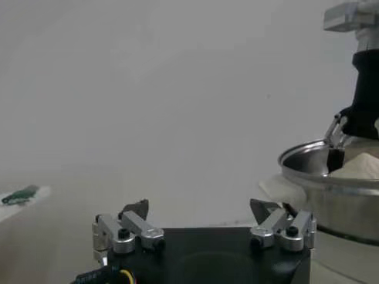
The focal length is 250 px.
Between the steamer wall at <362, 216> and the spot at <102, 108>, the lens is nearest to the steamer wall at <362, 216>.
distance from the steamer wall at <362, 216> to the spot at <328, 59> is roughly 0.493 m
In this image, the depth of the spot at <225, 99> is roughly 0.652 m.
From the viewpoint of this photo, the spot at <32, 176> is 0.669 m away.
